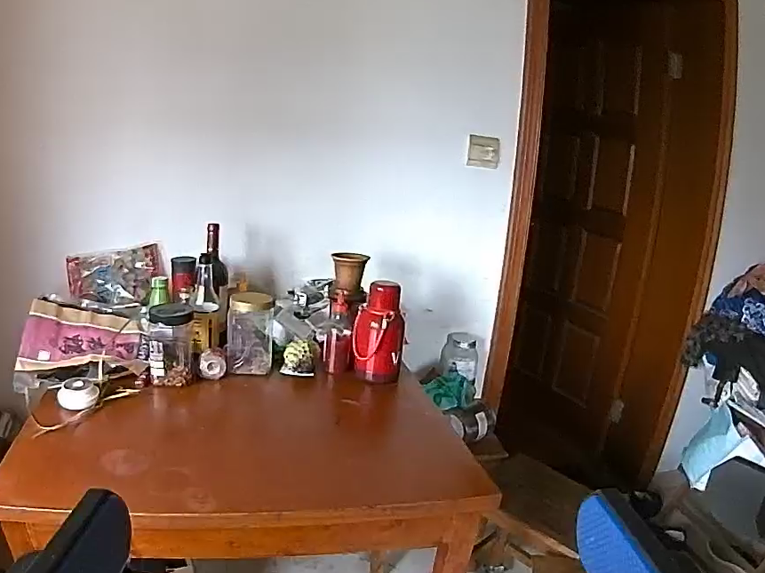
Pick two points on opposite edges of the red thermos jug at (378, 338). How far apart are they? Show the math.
True size: about 20.1 cm
Endpoints: (378, 281), (378, 382)
Size in the image = 382 - 281 = 101 px
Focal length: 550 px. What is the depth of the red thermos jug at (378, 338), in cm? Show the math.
Depth = focal length * true size / size in the image = 550 * 20.1 / 101 = 109.5 cm
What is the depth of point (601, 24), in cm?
175.9
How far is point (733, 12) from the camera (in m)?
1.238
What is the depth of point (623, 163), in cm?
183.2
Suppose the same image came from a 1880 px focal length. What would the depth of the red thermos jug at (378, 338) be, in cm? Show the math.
Depth = focal length * true size / size in the image = 1880 * 20.1 / 101 = 374.1 cm
